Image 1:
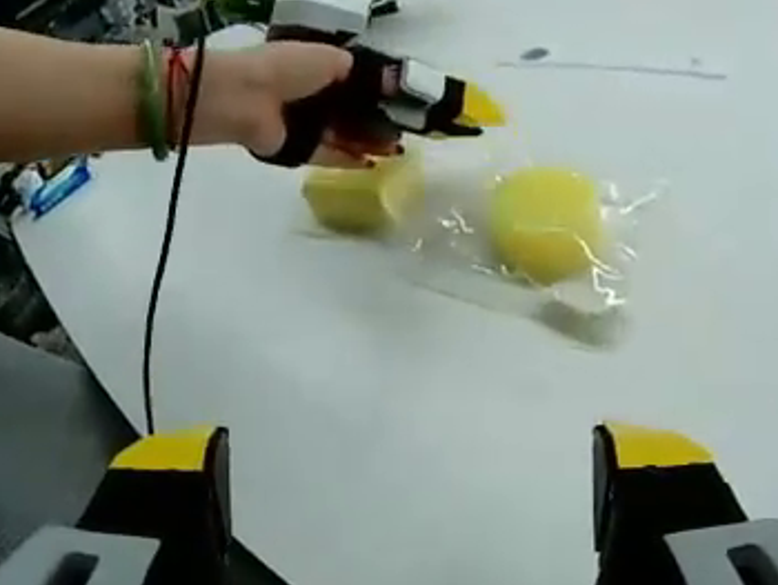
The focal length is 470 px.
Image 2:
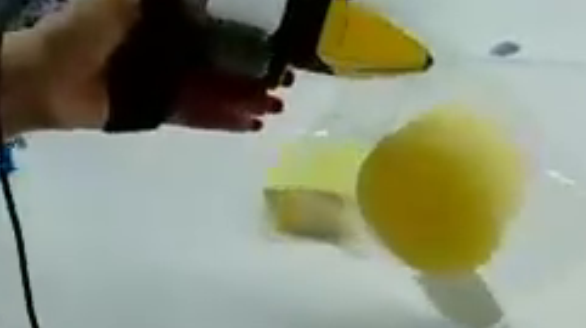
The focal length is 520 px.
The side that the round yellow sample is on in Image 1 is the right.
